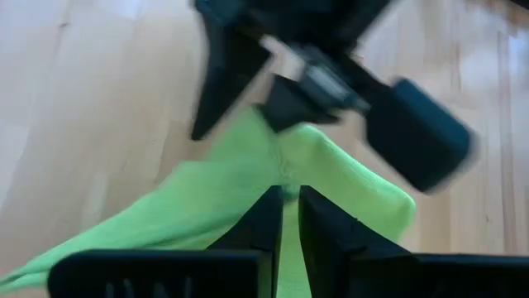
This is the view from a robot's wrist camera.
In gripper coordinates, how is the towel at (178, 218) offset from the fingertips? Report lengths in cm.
8.1 centimeters left, 6.9 centimeters down, 8.6 centimeters forward
